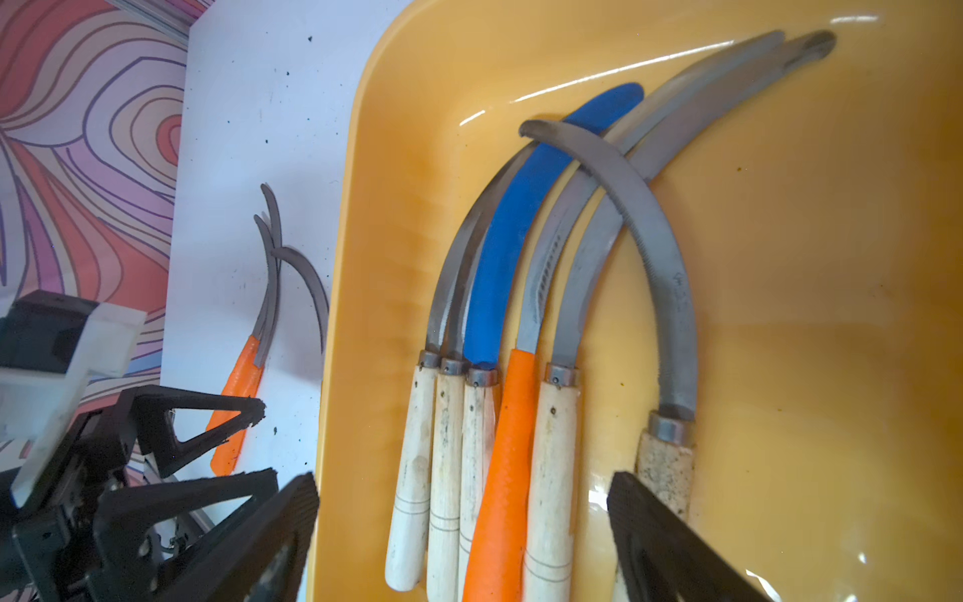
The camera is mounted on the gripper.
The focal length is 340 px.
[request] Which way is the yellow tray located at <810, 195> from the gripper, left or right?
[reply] right
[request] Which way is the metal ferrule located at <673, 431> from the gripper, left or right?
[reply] right
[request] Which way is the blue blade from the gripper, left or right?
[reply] right
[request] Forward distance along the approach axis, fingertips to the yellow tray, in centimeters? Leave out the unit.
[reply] 7.5
